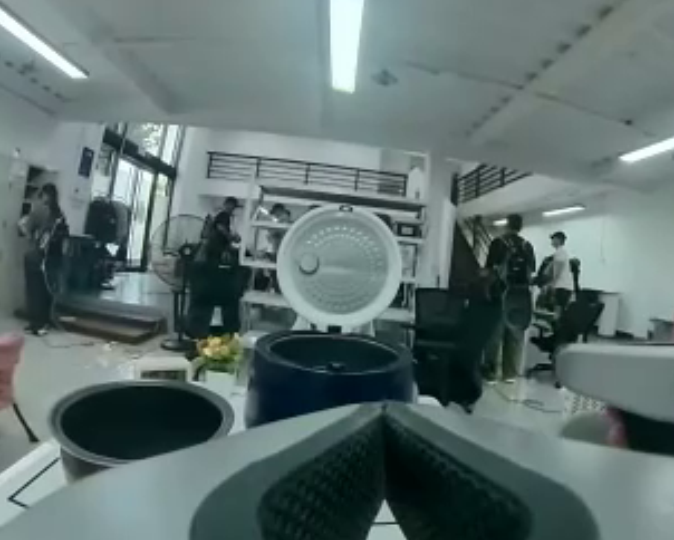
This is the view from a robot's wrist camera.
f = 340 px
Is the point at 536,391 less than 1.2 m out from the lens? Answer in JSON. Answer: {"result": false}
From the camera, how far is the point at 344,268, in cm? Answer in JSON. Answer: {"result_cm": 73.5}
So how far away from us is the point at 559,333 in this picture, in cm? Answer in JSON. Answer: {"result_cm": 307.4}
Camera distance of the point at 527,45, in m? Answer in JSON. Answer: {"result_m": 1.987}
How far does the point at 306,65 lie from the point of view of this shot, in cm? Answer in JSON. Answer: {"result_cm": 277.7}
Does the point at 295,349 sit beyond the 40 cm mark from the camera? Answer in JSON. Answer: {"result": true}
